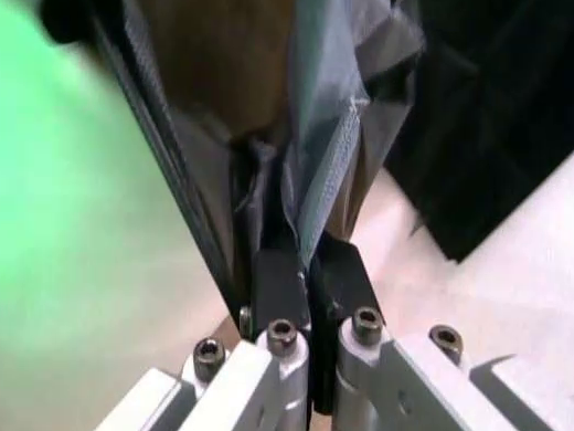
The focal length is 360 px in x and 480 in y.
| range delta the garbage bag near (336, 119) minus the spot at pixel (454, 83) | -12.8 inches |
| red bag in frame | false |
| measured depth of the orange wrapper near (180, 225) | not visible |
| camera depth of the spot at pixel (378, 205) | 21.2 inches |
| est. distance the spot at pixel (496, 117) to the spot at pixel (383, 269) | 8.3 inches |
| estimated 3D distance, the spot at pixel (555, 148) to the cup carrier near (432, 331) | cup carrier not visible |
